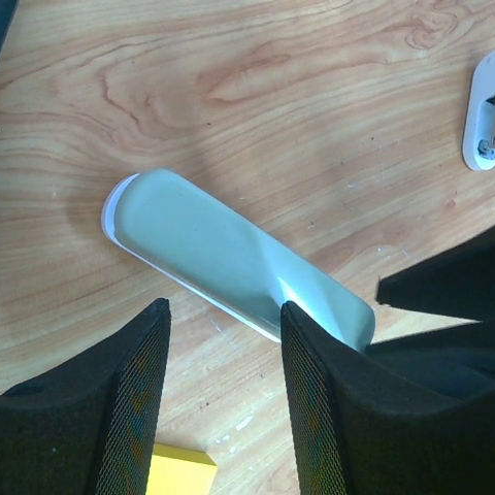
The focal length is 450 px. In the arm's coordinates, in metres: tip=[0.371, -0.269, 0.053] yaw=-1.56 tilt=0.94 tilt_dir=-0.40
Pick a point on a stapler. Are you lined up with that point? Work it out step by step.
Stapler: at (234, 253)
Spot straight below the gripper: (223, 307)
Error right in the image ~ 0.002 m
Error up in the image ~ 0.019 m
Image right, in the arm's axes = (cos(yaw), sin(yaw)) = (cos(-1.56), sin(-1.56)) = (0.011, -1.000)
Image up, in the arm's axes = (-sin(yaw), cos(yaw)) = (1.000, 0.011)
Move = error right * image right + error up * image up = 0.002 * (0.011, -1.000) + 0.019 * (1.000, 0.011) = (0.019, -0.002) m
New position = tip + move = (0.371, -0.269) + (0.019, -0.002) = (0.390, -0.271) m
Length of the move = sqrt(0.019**2 + (-0.002)**2) = 0.019 m
Lined up (within 0.02 m)? 0.019 < 0.02, so yes
